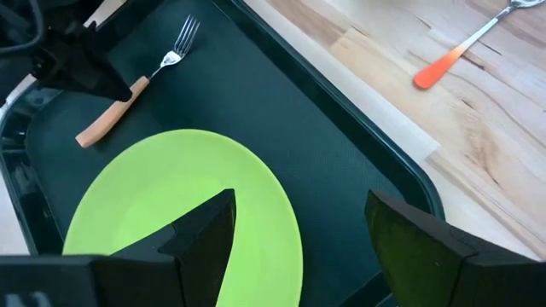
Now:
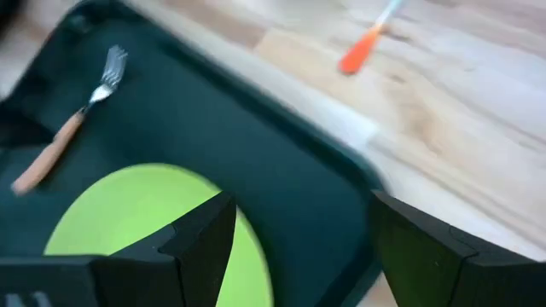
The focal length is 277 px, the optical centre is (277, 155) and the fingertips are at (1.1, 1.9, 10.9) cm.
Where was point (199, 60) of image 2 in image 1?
[269, 34]
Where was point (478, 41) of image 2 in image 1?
out of view
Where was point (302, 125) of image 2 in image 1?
[362, 120]
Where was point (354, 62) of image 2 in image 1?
[430, 79]
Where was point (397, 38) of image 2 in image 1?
[475, 65]
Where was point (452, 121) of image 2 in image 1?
[518, 157]
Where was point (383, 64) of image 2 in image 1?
[457, 87]
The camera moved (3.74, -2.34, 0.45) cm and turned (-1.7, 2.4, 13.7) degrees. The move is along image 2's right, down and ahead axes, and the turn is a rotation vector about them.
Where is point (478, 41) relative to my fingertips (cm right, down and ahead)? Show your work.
Same point in image 1: out of view, so can't triangulate
Depth ≈ 23.4 cm
Right of the camera ≈ 17.2 cm
Down from the camera ≈ -9.8 cm
Offset = (right, down, depth) - fingertips = (17.2, -9.8, 23.4) - (1.1, 1.9, 10.9) = (16.1, -11.7, 12.5) cm
Between the fingers? no
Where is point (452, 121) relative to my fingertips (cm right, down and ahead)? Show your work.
Same point in image 1: (518, 157)
Lens distortion: small
Without the rotation = (518, 157) rotated by (1.7, -2.4, -13.7) degrees = (492, 95)
Parallax in x = 492 - 452 = 40 px
Pixels from centre = 492 - 277 = 215 px
Depth = (focal length × move right - pixels from centre × move ahead) / parallax = (277 × 3.74 - 215 × 0.45) / 40 = (1035.98 - 96.75) / 40 = 939.23 / 40 = 23.5 cm
Right of the camera ≈ 15.0 cm
Down from the camera ≈ -2.9 cm
Offset = (right, down, depth) - fingertips = (15.0, -2.9, 23.5) - (1.1, 1.9, 10.9) = (13.9, -4.8, 12.6) cm
Between the fingers? no
